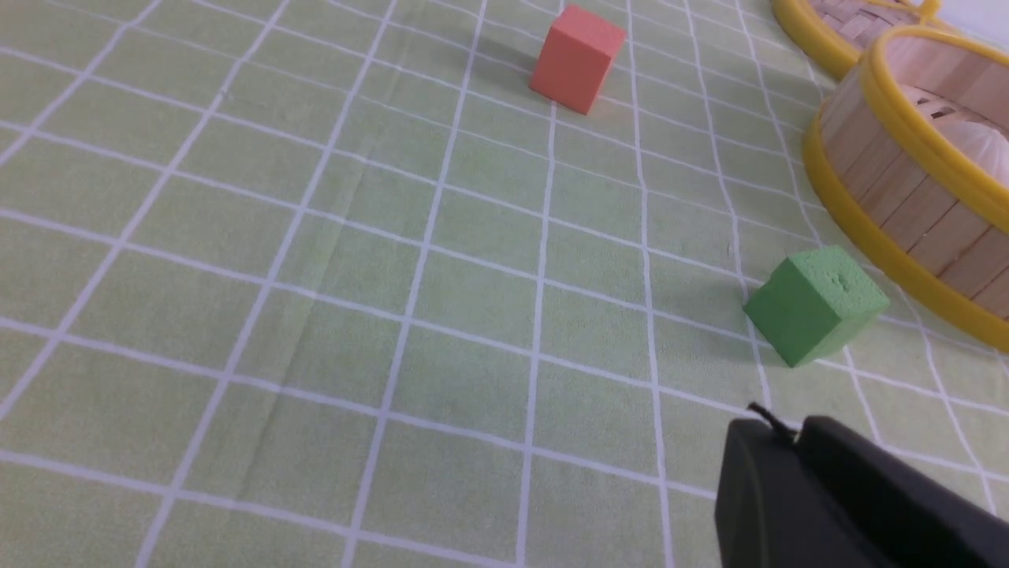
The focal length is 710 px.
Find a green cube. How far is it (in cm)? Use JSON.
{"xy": [810, 308], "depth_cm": 28.7}
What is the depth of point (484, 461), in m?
0.224
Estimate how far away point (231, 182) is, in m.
0.269
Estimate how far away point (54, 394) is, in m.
0.196
